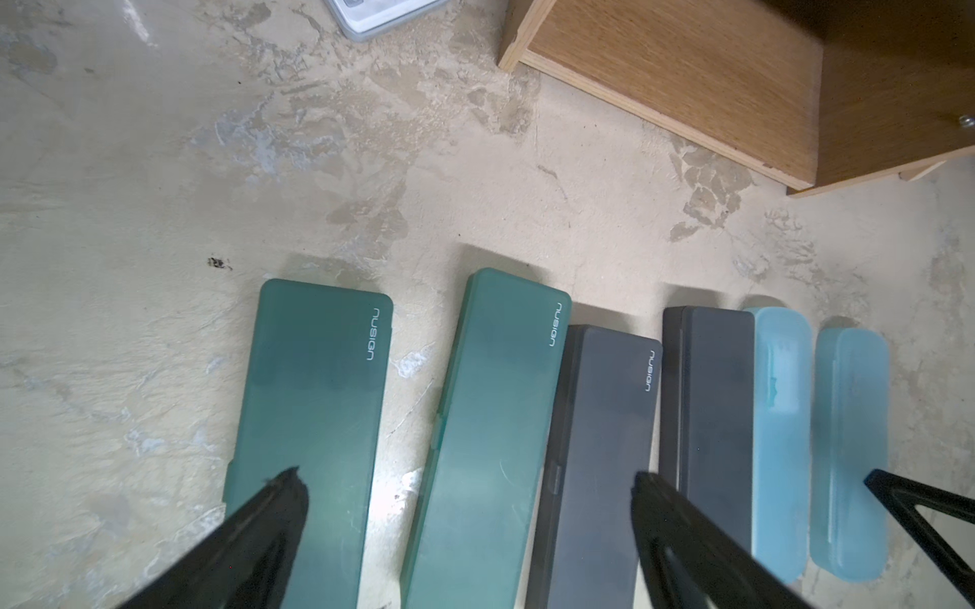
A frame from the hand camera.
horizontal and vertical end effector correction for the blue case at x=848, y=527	Right 346 millimeters; down 232 millimeters
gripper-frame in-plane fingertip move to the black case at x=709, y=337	Right 180 millimeters; down 55 millimeters
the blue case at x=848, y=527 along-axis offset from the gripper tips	127 millimeters
